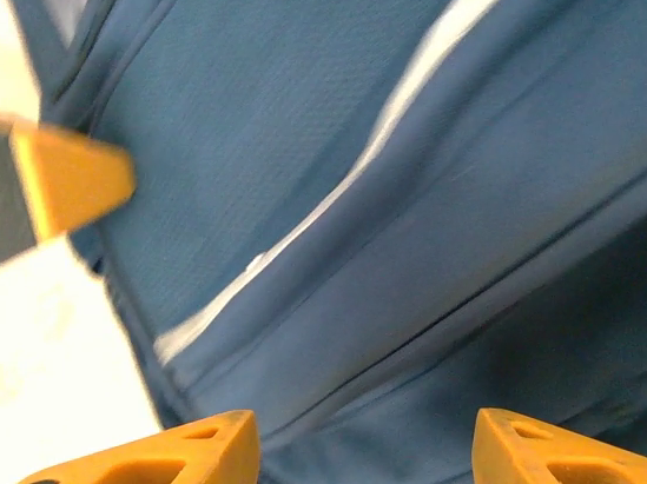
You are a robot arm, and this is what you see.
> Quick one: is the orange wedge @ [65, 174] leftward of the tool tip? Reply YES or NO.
YES
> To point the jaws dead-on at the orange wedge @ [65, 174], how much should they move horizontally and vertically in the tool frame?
10.2 centimetres left; 3.0 centimetres up
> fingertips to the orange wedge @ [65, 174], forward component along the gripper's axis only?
~8.2 centimetres
